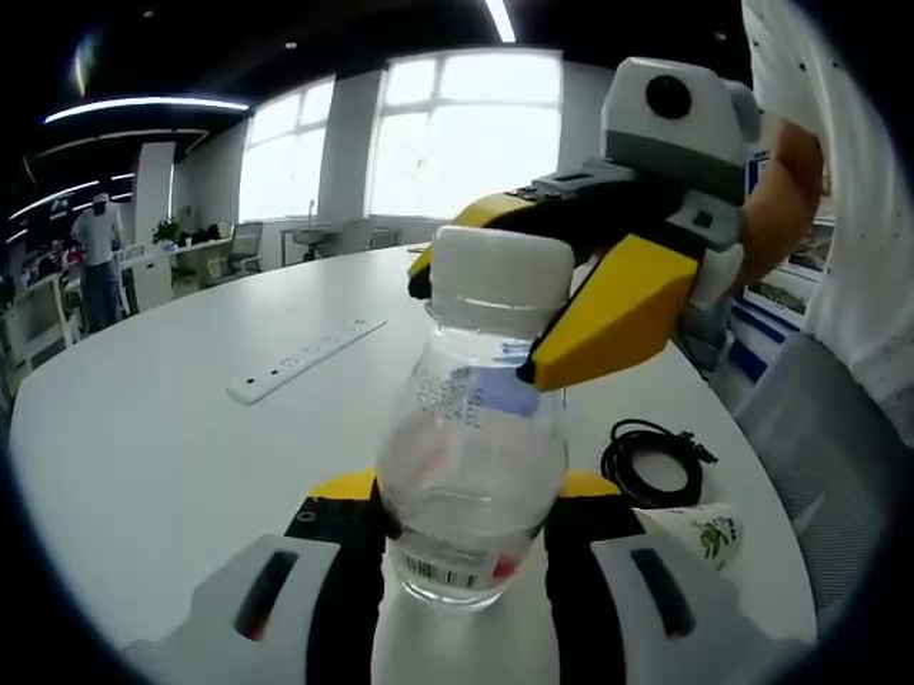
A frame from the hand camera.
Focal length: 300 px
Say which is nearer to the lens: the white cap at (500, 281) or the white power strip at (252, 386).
The white cap.
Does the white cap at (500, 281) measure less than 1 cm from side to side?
No.
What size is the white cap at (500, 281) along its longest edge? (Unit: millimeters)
30 mm.
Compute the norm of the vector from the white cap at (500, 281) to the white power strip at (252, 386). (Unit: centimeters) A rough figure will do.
33 cm.
